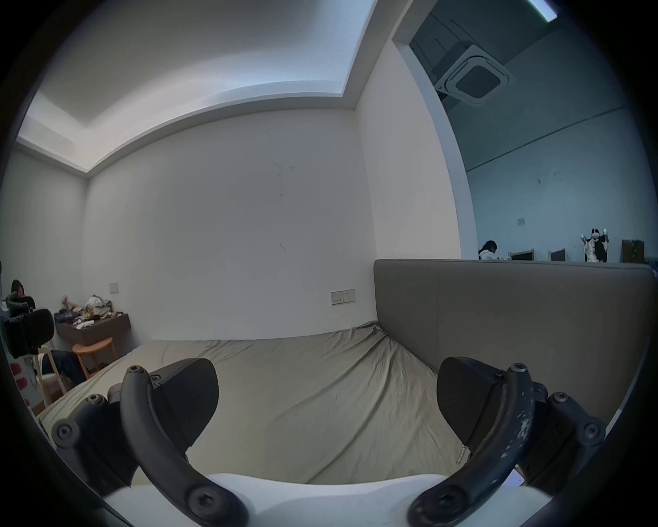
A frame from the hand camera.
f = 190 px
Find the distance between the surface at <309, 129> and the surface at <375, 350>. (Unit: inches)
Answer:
66.0 in.
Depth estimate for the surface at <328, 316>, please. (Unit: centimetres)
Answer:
138.8 cm.
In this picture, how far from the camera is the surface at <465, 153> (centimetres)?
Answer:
382.6 cm.
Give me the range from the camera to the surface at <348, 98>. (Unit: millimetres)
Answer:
1245 mm.
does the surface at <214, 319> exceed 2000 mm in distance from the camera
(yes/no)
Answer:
No.
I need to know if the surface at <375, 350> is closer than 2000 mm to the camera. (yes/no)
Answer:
Yes.
